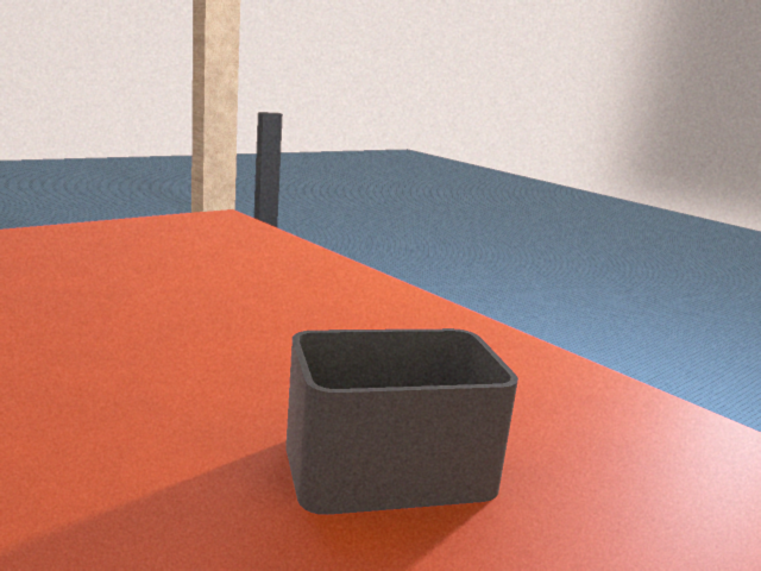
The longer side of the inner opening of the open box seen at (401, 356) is 4.8 inches.
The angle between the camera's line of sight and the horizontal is 19 degrees.
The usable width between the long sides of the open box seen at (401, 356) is 3.1 inches.
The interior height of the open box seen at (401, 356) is 3.0 inches.
